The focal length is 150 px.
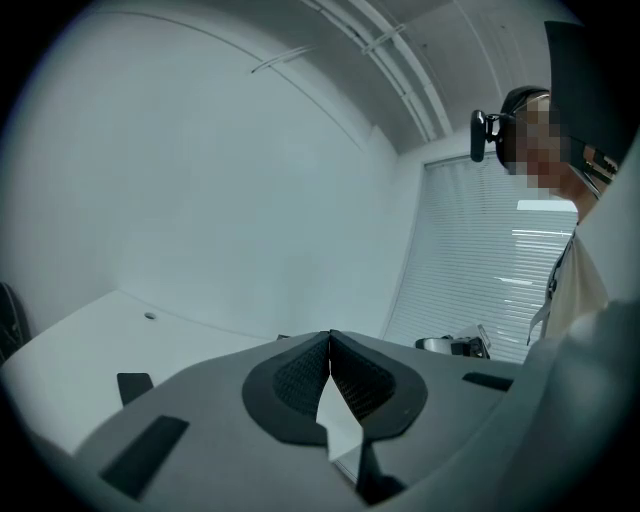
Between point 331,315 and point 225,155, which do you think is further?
point 331,315

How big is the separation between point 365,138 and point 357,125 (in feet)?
0.420

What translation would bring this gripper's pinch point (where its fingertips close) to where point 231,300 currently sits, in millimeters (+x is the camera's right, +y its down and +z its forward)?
(-434, 150, 512)

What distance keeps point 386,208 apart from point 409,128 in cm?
112.9

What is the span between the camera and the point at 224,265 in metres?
0.596

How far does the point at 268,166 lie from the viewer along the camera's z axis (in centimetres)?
66.3

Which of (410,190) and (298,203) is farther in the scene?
(410,190)

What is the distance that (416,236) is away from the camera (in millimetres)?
937

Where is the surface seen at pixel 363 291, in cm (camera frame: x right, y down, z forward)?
(28.2, 24.9, 104.1)

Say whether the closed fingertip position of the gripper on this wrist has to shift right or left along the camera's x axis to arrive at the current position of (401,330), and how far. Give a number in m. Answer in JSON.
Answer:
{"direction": "right", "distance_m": 0.444}

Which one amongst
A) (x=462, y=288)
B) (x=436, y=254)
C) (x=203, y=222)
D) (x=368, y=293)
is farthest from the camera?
(x=368, y=293)

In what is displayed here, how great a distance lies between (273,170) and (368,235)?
2.559 ft

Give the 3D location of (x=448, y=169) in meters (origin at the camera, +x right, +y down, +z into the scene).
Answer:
(0.996, -0.697, 0.906)

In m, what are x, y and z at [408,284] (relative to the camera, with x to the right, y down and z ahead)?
(0.523, 0.174, 0.857)

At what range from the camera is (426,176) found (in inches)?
40.88

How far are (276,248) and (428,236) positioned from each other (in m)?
0.938

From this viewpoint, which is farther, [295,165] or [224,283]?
[295,165]

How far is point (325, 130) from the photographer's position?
0.833 metres

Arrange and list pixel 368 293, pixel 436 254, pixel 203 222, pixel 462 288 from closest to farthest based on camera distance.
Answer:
pixel 203 222
pixel 462 288
pixel 436 254
pixel 368 293

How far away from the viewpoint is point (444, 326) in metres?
0.629

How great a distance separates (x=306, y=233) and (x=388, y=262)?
59.7cm

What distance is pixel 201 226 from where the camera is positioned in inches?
20.73

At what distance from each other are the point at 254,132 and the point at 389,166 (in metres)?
1.203

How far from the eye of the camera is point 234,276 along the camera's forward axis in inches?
24.61

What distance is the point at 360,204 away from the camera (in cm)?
104.3

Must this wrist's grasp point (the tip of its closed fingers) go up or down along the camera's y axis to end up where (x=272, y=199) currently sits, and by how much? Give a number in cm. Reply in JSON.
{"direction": "up", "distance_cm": 33.4}

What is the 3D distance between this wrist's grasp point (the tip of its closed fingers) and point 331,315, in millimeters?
915
